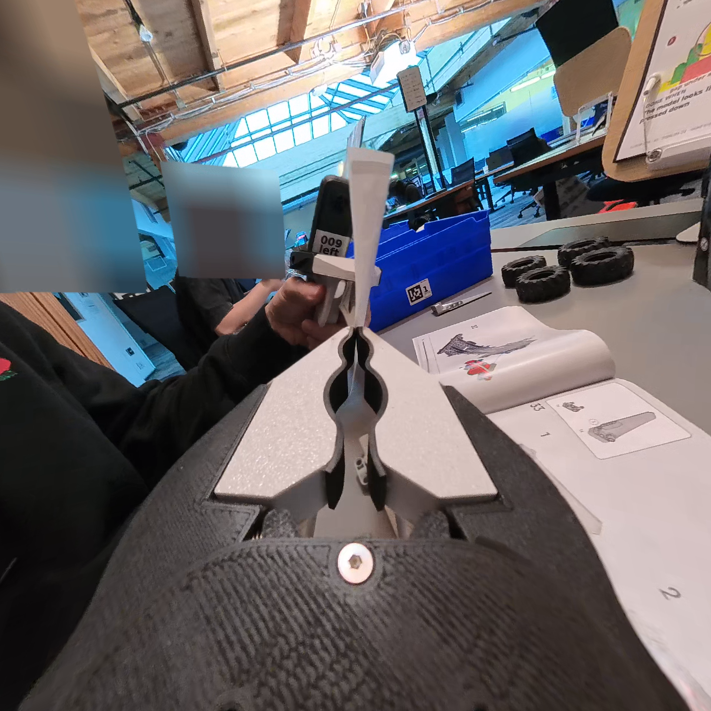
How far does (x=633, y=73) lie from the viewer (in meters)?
0.331

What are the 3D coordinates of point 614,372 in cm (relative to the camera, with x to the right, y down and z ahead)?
(18.1, 1.2, 20.8)

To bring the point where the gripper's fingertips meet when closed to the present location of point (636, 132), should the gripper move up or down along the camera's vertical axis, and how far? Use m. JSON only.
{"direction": "up", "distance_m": 0.229}

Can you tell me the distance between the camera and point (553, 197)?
212.9 centimetres

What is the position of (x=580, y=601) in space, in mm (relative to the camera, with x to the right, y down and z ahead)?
(37, 40, 49)

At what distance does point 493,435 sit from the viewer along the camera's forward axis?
7.8 cm

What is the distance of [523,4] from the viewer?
4839 mm

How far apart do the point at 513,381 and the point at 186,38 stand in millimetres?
5323

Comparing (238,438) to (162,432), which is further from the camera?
(162,432)

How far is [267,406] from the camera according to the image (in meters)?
0.086

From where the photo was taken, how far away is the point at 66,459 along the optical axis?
0.242 m

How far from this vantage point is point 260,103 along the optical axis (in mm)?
4431

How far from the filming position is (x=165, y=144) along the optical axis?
13.975 feet

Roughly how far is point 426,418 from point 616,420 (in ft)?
0.544

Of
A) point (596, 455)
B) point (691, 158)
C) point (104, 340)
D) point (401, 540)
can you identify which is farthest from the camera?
point (104, 340)

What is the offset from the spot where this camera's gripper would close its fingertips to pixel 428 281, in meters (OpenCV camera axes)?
(0.115, -0.102, 0.316)

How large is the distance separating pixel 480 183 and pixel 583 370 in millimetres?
5808

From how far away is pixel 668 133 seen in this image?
0.975ft

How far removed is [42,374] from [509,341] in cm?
44.9

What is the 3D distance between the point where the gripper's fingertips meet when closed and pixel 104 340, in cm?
495.9

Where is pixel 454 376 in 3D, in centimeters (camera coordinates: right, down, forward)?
(8.0, 1.7, 24.0)

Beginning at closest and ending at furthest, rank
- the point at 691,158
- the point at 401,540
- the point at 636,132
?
the point at 401,540
the point at 691,158
the point at 636,132

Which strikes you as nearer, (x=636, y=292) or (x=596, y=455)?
(x=596, y=455)

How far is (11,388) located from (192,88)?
563.1 centimetres

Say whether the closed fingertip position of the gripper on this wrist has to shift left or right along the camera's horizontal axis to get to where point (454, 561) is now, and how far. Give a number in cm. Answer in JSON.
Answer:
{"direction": "right", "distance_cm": 1.7}

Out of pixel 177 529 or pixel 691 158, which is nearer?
pixel 177 529

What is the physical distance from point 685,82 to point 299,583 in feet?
1.654
